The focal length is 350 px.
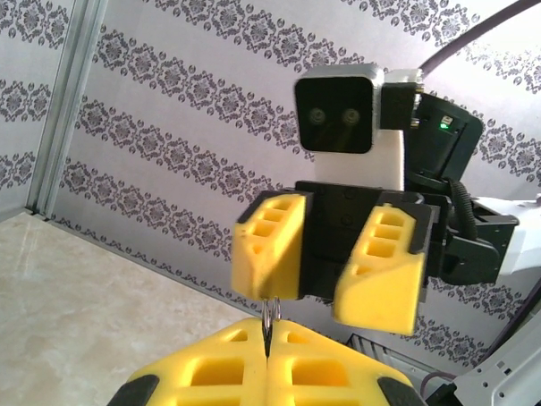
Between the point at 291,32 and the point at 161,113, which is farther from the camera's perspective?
the point at 161,113

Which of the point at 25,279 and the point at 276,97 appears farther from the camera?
the point at 276,97

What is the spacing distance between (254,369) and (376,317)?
0.245 feet

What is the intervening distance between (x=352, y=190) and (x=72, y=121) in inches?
26.66

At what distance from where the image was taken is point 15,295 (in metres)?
0.473

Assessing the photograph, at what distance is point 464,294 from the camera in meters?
0.725

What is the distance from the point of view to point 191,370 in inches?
2.70

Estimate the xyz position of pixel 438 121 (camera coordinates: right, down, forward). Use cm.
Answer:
(11.3, -5.5, 23.8)

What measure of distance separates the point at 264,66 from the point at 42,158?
0.473m

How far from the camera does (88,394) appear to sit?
39.1 cm

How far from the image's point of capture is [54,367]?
1.323ft

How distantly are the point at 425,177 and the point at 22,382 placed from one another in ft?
1.487

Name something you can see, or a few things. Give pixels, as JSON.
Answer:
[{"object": "keyring", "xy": [268, 322]}]

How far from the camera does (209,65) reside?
64.8cm

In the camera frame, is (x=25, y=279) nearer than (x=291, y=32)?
Yes

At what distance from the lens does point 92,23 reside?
63.1 centimetres

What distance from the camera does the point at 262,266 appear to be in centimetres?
14.2

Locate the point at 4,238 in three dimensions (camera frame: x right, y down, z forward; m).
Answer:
(-0.440, 0.058, 0.569)
